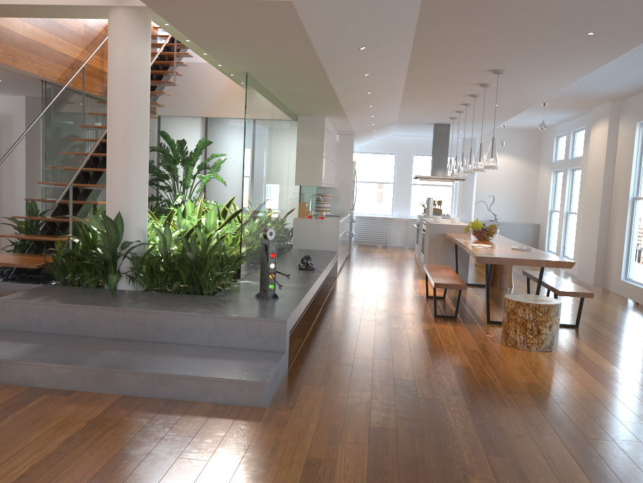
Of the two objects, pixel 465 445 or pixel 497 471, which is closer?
pixel 497 471

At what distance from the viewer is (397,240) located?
42.6 ft

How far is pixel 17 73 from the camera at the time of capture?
5741mm

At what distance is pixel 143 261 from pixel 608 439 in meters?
3.40

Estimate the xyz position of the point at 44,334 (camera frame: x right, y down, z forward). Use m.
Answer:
(-1.92, 0.65, 3.87)

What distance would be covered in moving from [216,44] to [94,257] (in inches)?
77.3

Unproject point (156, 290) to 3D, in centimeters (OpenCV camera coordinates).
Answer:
(-139, 41, 469)

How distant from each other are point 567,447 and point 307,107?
525 centimetres

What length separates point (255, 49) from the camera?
4173mm

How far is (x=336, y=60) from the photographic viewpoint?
458cm

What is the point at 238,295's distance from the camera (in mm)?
4453

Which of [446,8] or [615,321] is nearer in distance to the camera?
[446,8]

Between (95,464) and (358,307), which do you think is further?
(358,307)

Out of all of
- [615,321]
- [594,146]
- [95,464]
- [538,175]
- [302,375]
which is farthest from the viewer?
[538,175]

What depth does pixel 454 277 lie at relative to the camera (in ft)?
19.3

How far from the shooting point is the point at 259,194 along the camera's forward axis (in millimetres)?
5792

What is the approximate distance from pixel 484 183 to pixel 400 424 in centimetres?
987

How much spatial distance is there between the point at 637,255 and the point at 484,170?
8.87ft

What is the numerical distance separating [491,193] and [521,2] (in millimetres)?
8824

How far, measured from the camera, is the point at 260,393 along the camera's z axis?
316 centimetres

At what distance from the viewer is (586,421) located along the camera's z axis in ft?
10.5

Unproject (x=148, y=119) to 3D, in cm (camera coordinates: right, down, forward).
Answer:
(-141, -99, 454)

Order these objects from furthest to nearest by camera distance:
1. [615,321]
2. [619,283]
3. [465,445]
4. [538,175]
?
[538,175] → [619,283] → [615,321] → [465,445]
